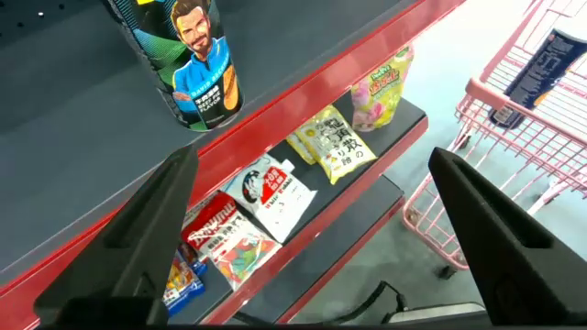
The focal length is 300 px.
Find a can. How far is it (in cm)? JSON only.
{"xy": [174, 30], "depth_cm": 18.4}
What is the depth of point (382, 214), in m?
1.03
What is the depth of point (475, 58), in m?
1.47
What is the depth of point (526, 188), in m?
1.17
